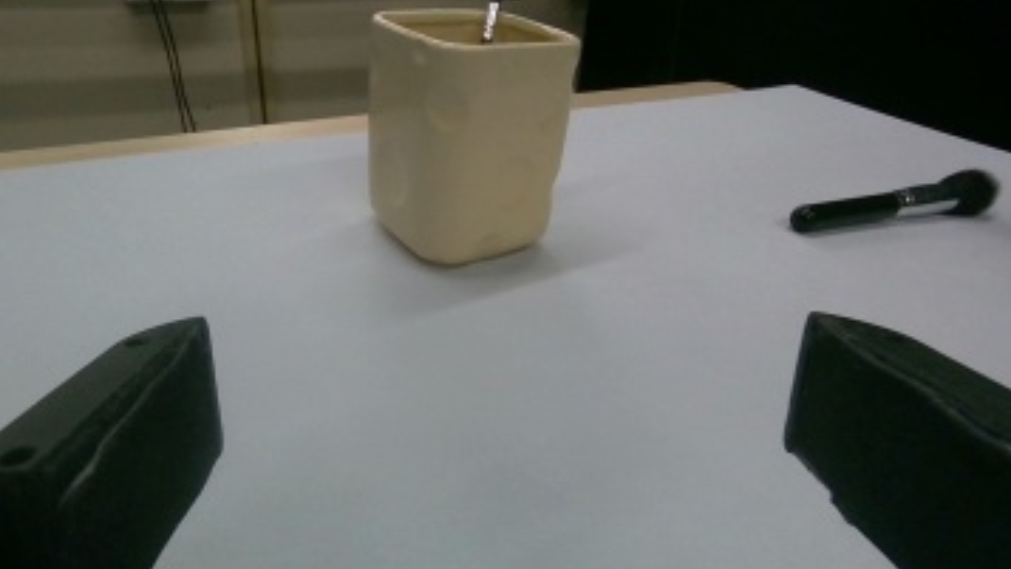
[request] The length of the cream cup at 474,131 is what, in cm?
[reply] 13.5 cm
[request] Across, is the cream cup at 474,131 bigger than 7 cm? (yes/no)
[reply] yes
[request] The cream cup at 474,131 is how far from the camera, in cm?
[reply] 26.9 cm
